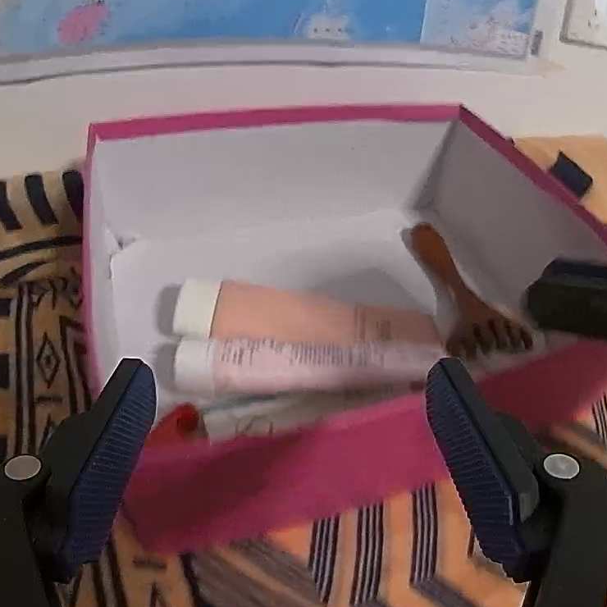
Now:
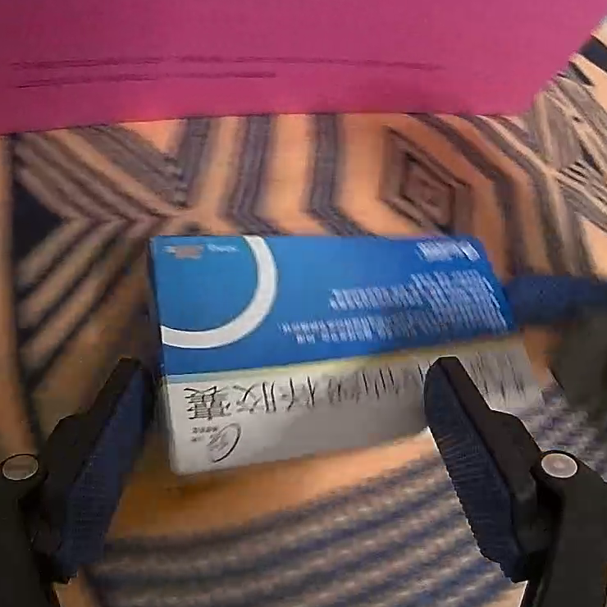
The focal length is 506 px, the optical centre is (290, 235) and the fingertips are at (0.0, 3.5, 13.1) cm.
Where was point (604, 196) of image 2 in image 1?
out of view
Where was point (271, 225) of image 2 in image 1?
out of view
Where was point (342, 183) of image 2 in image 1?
[440, 553]
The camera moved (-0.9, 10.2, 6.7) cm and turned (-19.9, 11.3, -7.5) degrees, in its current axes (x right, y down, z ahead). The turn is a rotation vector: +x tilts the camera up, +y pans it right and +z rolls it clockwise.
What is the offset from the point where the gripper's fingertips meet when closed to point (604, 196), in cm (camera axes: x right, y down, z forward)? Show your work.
Match in image 1: out of view, so can't triangulate
Depth ≈ 26.1 cm
Right of the camera ≈ 18.8 cm
Down from the camera ≈ -2.4 cm
From the fingertips = (right, down, depth) − fingertips = (18.8, -2.4, 26.1) − (0.0, 3.5, 13.1) = (18.8, -5.9, 13.0) cm
Between the fingers? no
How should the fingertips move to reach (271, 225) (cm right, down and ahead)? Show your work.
Match in image 1: out of view, so can't triangulate
Depth ≈ 17.1 cm
Right of the camera = (x − centre x) × depth / focal length = (271 − 290) × 17.1 / 506 = -0.6 cm
Down from the camera = (y − centre y) × depth / focal length = (225 − 235) × 17.1 / 506 = -0.3 cm
From the fingertips = (right, down, depth) − fingertips = (-0.6, -0.3, 17.1) − (0.0, 3.5, 13.1) = (-0.6, -3.8, 4.0) cm
Between the fingers? no
